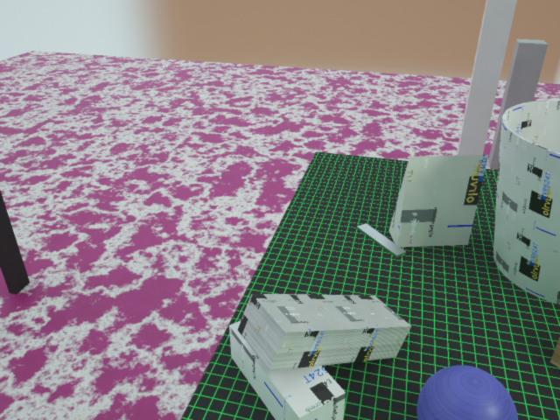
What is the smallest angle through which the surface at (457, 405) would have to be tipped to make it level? 37 degrees
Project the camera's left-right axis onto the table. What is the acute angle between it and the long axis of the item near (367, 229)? 60 degrees
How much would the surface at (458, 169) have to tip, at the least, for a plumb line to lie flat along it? 0 degrees
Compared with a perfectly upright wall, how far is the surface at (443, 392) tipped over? 52 degrees
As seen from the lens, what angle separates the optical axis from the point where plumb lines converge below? 60 degrees
